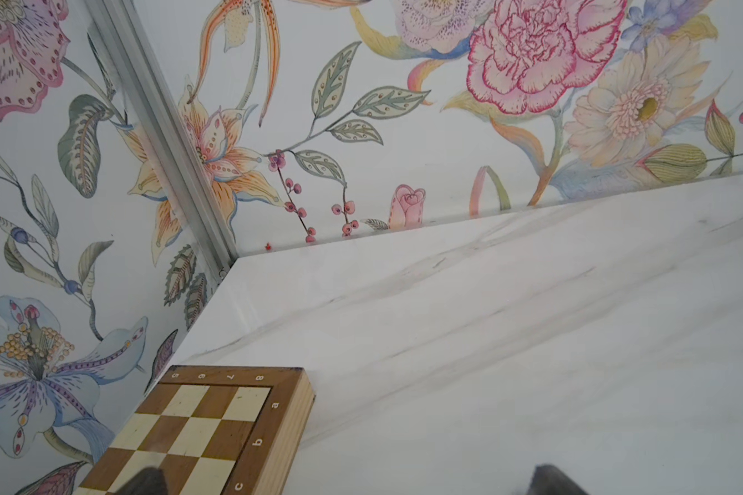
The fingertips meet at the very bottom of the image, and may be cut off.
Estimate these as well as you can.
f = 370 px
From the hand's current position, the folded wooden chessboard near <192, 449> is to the left.
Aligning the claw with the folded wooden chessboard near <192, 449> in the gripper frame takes 10.2 cm to the left and 11.3 cm down.
